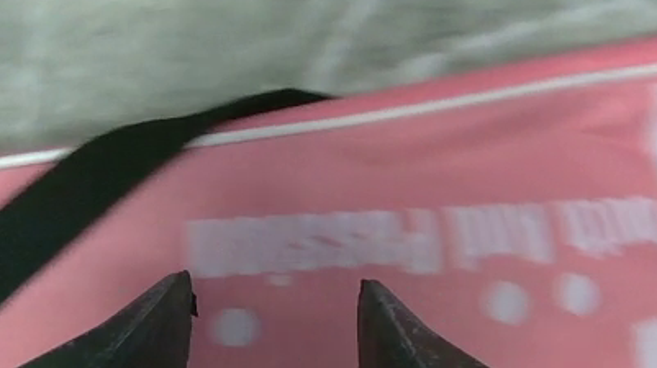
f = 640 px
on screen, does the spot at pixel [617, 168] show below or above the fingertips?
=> above
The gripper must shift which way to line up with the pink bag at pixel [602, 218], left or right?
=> right
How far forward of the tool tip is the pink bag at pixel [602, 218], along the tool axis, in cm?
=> 4.6
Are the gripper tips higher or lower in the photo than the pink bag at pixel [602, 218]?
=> lower
